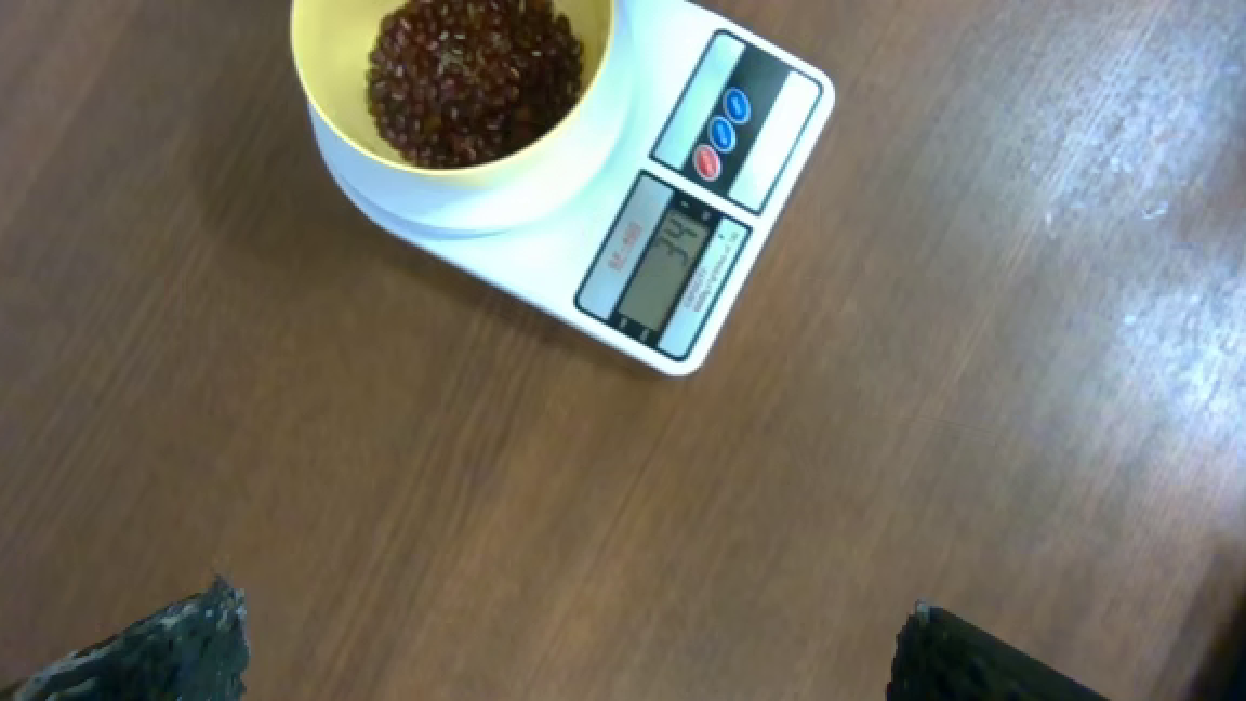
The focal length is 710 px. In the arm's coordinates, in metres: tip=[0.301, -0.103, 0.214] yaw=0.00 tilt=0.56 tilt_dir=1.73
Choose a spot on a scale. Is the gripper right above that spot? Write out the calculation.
Scale: at (630, 260)
Spot straight below the gripper: (628, 515)
Offset right in the image ≈ 0.001 m
Offset up in the image ≈ 0.111 m
Image right, in the arm's axes = (cos(yaw), sin(yaw)) = (cos(0.00), sin(0.00)) = (1.000, 0.000)
Image up, in the arm's axes = (-sin(yaw), cos(yaw)) = (0.000, 1.000)
Move = offset right × image right + offset up × image up = 0.001 × (1.000, 0.000) + 0.111 × (0.000, 1.000) = (0.001, 0.111) m
Goal = tip + move = (0.301, -0.103) + (0.001, 0.111) = (0.302, 0.008) m
Distance to move = √(0.001² + 0.111²) = 0.111 m
Lined up (within 0.02 m)? 0.111 ≥ 0.02, so no
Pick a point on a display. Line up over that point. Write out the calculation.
Display: at (673, 252)
Spot straight below the gripper: (628, 515)
Offset right in the image ≈ 0.020 m
Offset up in the image ≈ 0.115 m
Image right, in the arm's axes = (cos(yaw), sin(yaw)) = (cos(0.00), sin(0.00)) = (1.000, 0.000)
Image up, in the arm's axes = (-sin(yaw), cos(yaw)) = (0.000, 1.000)
Move = offset right × image right + offset up × image up = 0.020 × (1.000, 0.000) + 0.115 × (0.000, 1.000) = (0.020, 0.115) m
Goal = tip + move = (0.301, -0.103) + (0.020, 0.115) = (0.321, 0.012) m
Distance to move = √(0.020² + 0.115²) = 0.117 m
Already lined up (within 0.02 m)? 0.117 ≥ 0.02, so no
